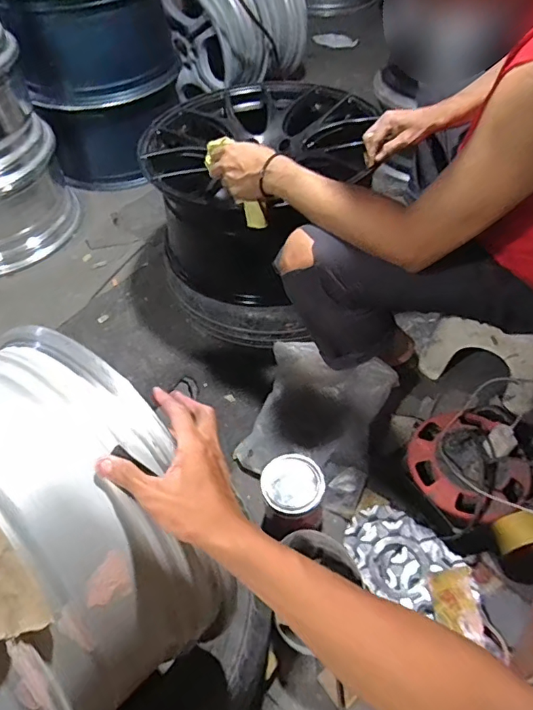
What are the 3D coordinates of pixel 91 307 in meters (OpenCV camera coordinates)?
(-0.445, -0.120, 1.237)

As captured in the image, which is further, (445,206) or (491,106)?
(445,206)

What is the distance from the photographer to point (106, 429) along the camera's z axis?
0.465 m

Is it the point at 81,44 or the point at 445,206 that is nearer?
the point at 445,206

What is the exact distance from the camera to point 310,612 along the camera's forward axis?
37.9 cm

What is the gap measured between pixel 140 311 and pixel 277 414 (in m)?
0.471

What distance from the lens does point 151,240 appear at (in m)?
1.352

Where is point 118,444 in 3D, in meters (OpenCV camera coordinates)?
(-0.140, 0.084, 0.461)

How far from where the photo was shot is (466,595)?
751 millimetres

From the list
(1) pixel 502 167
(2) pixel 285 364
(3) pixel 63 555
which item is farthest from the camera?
(2) pixel 285 364

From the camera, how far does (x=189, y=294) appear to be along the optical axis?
1.075m

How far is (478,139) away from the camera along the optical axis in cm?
53.9

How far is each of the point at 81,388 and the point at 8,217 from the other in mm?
1110

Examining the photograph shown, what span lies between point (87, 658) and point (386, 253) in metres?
0.575

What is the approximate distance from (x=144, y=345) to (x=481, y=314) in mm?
732

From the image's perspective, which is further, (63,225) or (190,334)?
(63,225)

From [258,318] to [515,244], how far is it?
0.507 meters

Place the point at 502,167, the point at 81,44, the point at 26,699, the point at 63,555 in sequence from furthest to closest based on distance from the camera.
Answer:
the point at 81,44 > the point at 502,167 > the point at 63,555 > the point at 26,699

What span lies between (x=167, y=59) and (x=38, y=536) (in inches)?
55.46

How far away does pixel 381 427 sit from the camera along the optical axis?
97.2cm

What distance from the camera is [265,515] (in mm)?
865

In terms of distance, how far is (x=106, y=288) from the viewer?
1284 millimetres

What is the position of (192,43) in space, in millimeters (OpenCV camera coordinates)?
(-239, -1006, 1571)
